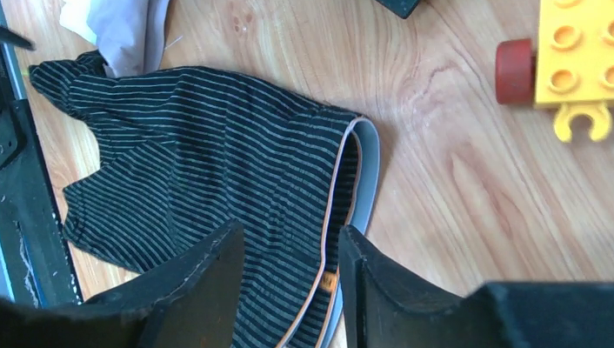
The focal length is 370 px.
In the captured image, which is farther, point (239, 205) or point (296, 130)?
point (239, 205)

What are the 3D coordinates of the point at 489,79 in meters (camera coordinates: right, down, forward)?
(0.087, -0.045, 0.179)

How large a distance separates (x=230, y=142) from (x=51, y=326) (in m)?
0.200

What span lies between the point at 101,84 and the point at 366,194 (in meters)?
0.202

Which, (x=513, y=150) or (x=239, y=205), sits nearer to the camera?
(x=513, y=150)

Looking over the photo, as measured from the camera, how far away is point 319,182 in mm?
194

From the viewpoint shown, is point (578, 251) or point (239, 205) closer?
point (578, 251)

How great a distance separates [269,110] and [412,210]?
10.0cm

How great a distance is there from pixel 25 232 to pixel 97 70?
0.785 ft

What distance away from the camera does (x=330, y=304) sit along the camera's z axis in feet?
0.712

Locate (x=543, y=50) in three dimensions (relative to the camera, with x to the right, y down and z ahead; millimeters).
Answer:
(91, -48, 144)

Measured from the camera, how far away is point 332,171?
185mm

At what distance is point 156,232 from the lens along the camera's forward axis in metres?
0.282

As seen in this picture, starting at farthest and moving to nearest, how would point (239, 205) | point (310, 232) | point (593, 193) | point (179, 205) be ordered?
point (179, 205) → point (239, 205) → point (310, 232) → point (593, 193)

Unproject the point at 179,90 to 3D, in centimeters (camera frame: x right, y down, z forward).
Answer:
(-8.3, -5.4, 24.3)

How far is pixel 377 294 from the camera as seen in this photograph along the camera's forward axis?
0.076m

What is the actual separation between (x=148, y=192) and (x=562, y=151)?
26.2cm

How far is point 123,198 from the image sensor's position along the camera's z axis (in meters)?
0.289

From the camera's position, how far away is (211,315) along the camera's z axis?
9.8cm

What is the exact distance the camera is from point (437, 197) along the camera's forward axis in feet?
0.629

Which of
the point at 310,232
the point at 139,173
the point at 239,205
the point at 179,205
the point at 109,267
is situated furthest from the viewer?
the point at 109,267

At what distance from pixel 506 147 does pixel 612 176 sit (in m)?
0.042

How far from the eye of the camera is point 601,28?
0.442 feet
